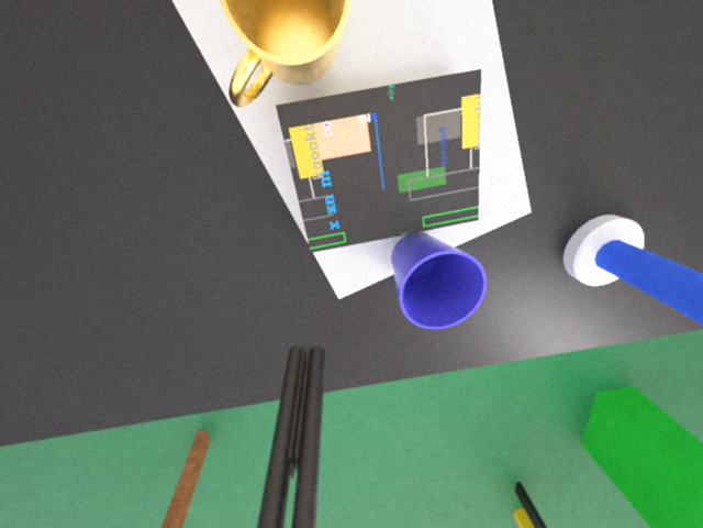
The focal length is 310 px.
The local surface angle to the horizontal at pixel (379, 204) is 0°.
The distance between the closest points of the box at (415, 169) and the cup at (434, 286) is 0.4 in.
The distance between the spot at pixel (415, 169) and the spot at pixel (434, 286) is 5.5 in.
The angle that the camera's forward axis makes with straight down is 25°.
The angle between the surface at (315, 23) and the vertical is 90°.
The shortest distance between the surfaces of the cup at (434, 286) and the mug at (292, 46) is 6.8 in.
